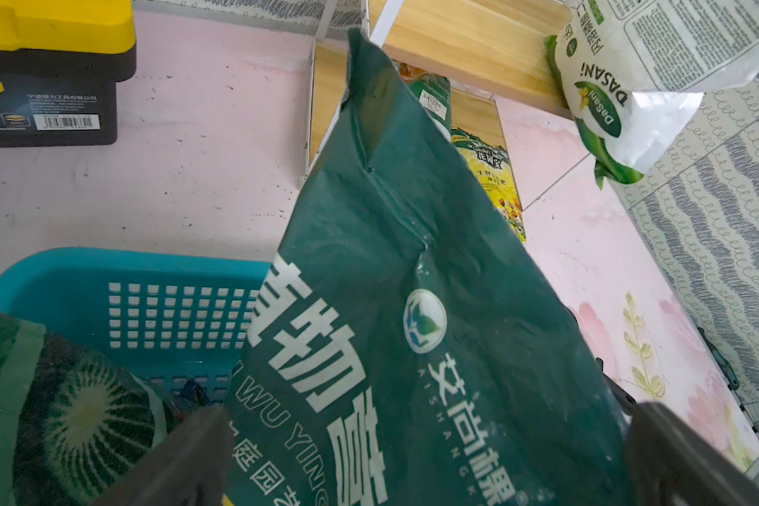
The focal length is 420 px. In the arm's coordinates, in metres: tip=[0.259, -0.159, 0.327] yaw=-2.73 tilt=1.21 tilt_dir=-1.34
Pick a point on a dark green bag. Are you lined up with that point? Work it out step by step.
Dark green bag: pixel (422, 345)
Going straight down, the gripper lands at: (336, 480)
Offset right in the picture ≈ 0.007 m
Offset up in the picture ≈ 0.025 m
Picture right, in the arm's axes = (cos(yaw), sin(yaw)) = (cos(-2.73), sin(-2.73)) = (-0.916, -0.400)
Picture up, in the arm's axes = (-sin(yaw), cos(yaw)) = (0.400, -0.916)
Move = offset right × picture right + offset up × picture up = 0.007 × (-0.916, -0.400) + 0.025 × (0.400, -0.916) = (0.004, -0.026) m
Goal = tip + move = (0.259, -0.159) + (0.004, -0.026) = (0.263, -0.185) m
Length of the move = √(0.004² + (-0.026)²) = 0.026 m
Lined up (within 0.02 m)? 0.026 ≥ 0.02, so no
